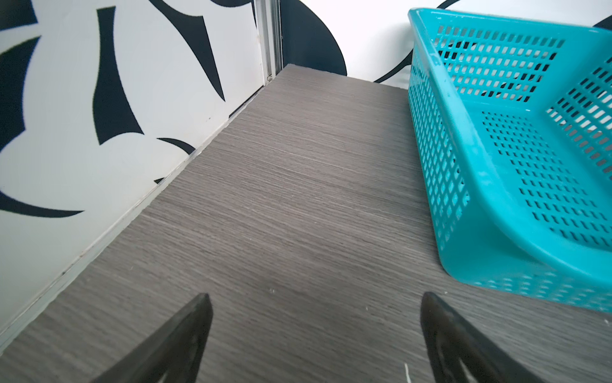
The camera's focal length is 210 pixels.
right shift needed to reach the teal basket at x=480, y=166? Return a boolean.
True

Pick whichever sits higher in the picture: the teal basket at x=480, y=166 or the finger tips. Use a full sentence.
The teal basket at x=480, y=166 is higher in the picture.

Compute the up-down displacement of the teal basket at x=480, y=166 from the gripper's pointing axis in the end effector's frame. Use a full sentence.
To line the gripper up with the teal basket at x=480, y=166 in its own frame, it must move 47 millimetres up.

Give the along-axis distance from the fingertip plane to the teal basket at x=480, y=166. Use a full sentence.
Depth-wise, along the approach, the teal basket at x=480, y=166 lies in front of the fingers by 38 millimetres.

